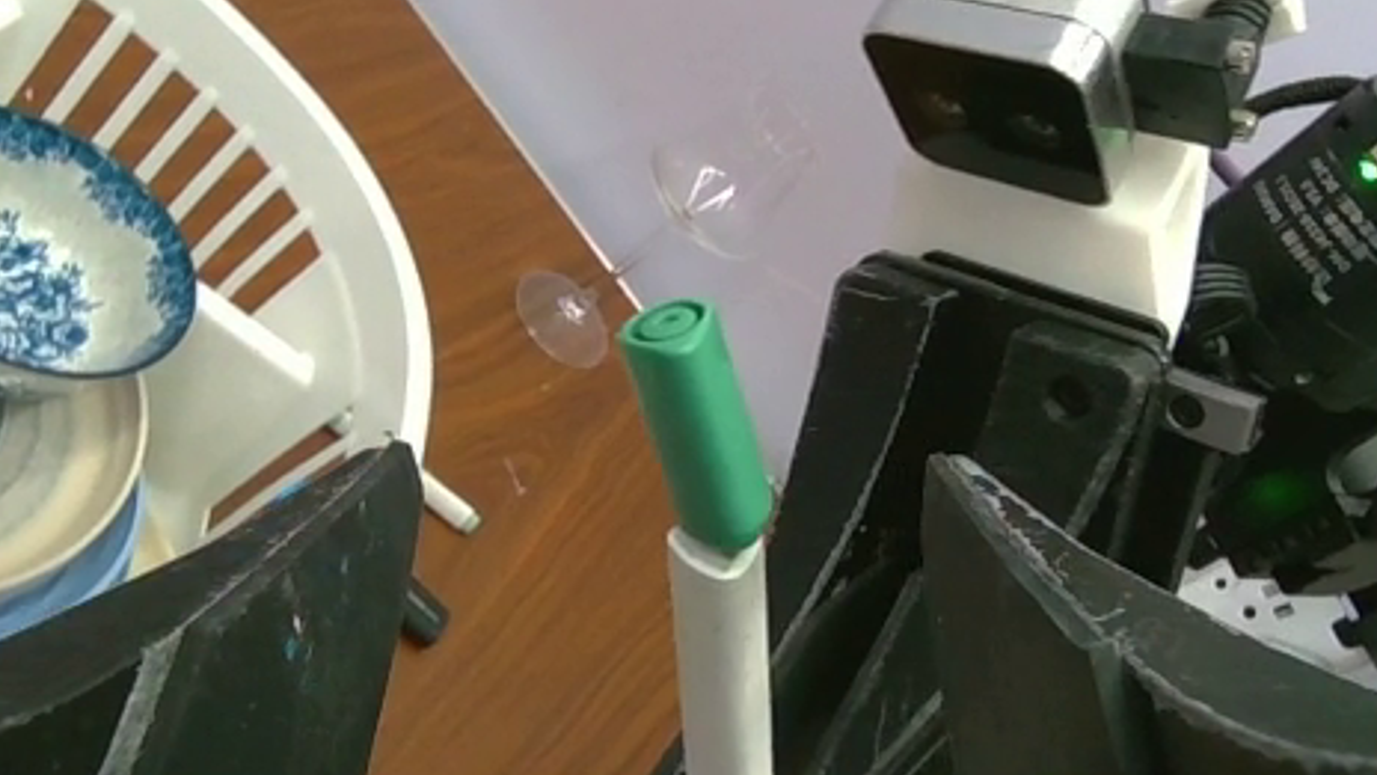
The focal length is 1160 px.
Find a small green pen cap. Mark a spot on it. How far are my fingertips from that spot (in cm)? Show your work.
Where the fingertips would meet: pixel (663, 474), depth ≈ 14.8 cm
Small green pen cap: pixel (672, 345), depth ≈ 12.5 cm
Ahead = object depth - fingertip depth = 12.5 - 14.8 = -2.3 cm
Right of the fingertips ≈ 0.2 cm
Down from the fingertips ≈ -1.8 cm
Total distance = √(ahead² + right² + down²) = √((-2.3)² + 0.2² + (-1.8)²) = 2.9 cm
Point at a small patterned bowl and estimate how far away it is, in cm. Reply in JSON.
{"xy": [13, 259], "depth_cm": 44.2}
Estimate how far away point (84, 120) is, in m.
0.506
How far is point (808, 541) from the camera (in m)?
0.205
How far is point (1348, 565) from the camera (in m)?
0.305
